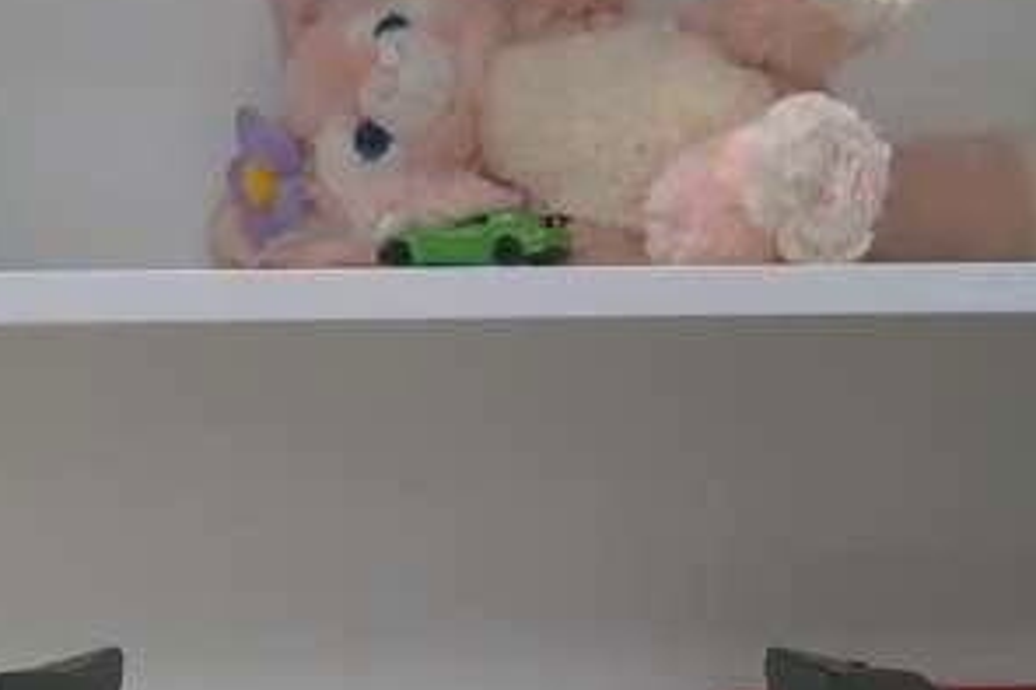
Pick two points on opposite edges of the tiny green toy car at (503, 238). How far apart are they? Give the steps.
True span ≈ 7.4 cm
Edges: (390, 238), (568, 238)
Apparent span = 568 − 390 = 178 px
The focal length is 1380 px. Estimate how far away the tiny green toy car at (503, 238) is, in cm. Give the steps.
Distance from the camera = focal length × true span ÷ apparent span = 1380 × 7.4 ÷ 178 = 57.4 cm
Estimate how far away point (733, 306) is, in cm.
49.5
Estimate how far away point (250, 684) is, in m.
0.733
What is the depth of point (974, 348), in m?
0.750
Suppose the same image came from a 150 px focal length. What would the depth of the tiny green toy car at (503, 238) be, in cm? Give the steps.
Distance from the camera = focal length × true span ÷ apparent span = 150 × 7.4 ÷ 178 = 6.2 cm
